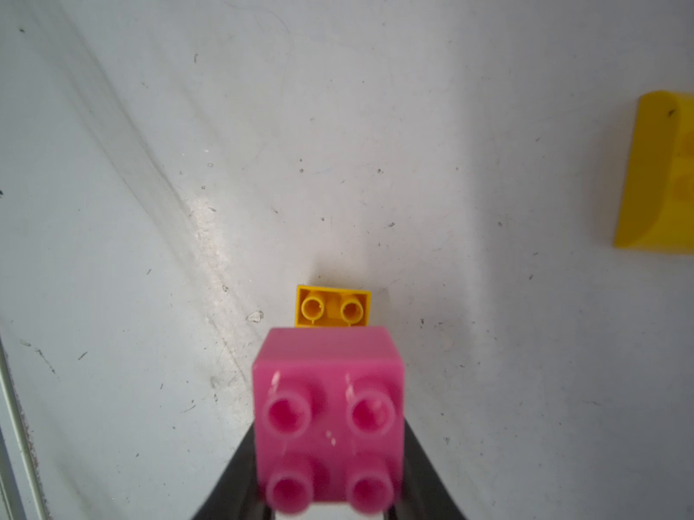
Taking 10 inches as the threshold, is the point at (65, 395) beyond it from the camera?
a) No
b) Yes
a
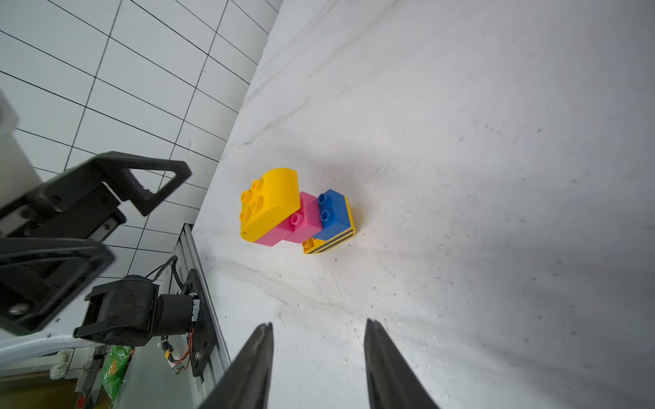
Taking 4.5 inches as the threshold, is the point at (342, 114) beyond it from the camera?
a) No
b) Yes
b
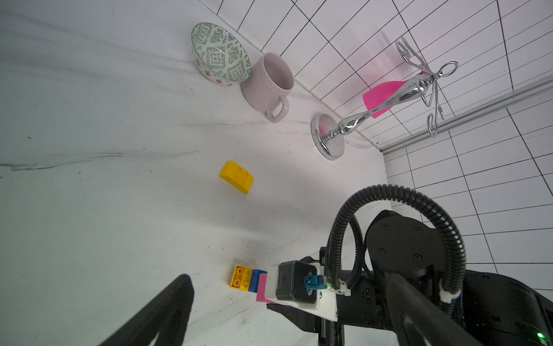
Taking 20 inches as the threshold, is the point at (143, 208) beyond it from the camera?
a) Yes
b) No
b
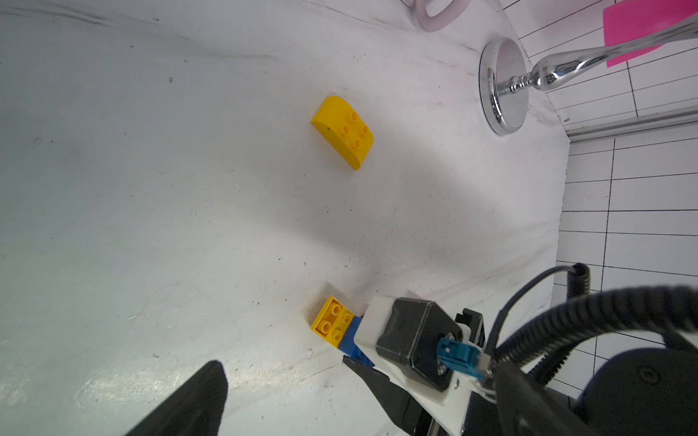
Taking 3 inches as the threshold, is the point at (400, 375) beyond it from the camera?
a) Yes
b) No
a
